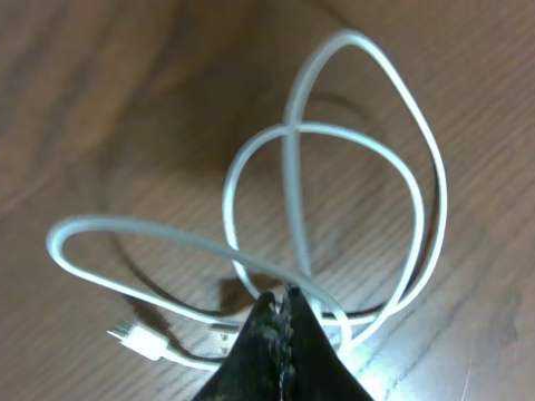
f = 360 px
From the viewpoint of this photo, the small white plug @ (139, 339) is 16.1 cm away.
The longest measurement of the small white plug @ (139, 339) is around 2.4 cm.
